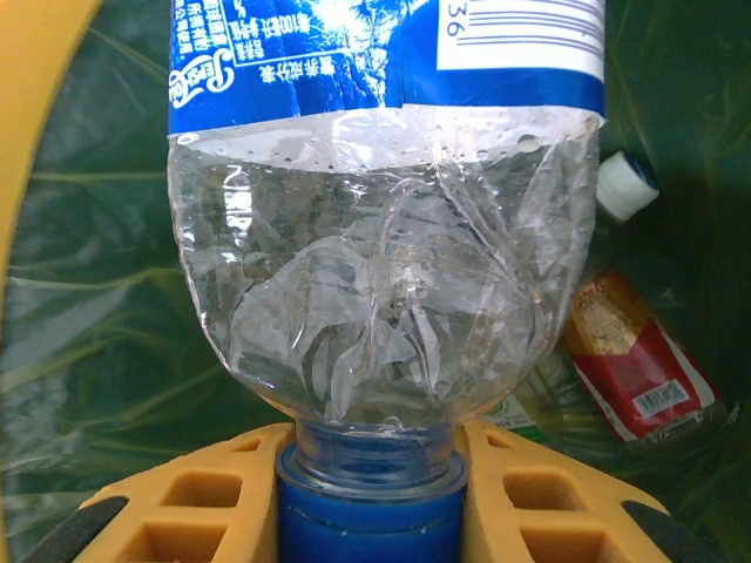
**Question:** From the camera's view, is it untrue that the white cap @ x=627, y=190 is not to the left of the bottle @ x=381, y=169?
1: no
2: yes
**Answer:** 1

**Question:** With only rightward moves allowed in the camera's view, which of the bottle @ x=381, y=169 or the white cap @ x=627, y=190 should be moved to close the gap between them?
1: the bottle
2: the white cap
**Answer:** 1

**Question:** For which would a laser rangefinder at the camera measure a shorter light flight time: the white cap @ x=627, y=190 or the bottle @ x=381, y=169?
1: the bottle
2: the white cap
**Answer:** 1

